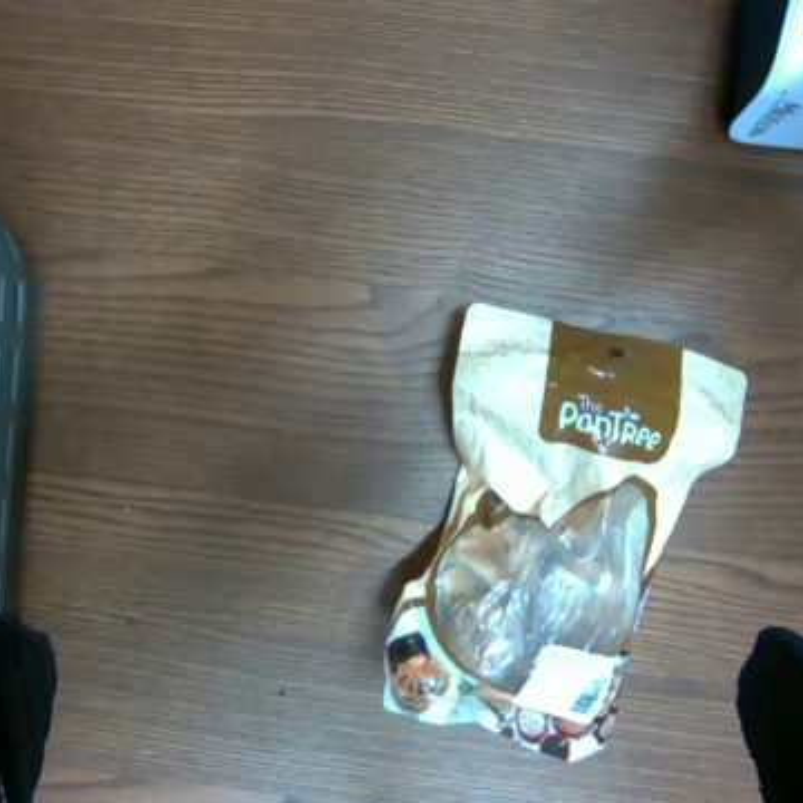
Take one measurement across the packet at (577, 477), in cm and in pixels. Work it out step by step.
Physical span ≈ 21.3 cm
Opposite edges: (514, 740), (612, 334)
Span in pixels = √((612 - 514)² + (740 - 334)²) = 418 px
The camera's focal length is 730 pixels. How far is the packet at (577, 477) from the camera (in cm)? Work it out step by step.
Depth = focal length × physical span / span in pixels = 730 × 21.3 / 418 = 37.2 cm
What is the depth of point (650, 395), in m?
0.353
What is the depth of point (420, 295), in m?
0.393
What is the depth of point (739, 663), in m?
0.400
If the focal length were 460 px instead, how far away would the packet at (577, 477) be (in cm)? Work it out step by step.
Depth = focal length × physical span / span in pixels = 460 × 21.3 / 418 = 23.4 cm
